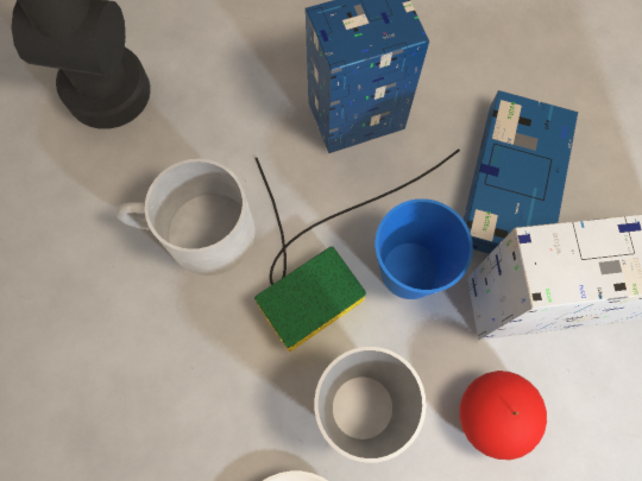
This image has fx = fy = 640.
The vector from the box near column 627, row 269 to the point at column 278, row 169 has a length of 14.5 inches.
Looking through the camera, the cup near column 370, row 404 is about 24.6 inches away.
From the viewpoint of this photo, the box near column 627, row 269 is 19.1 inches away.
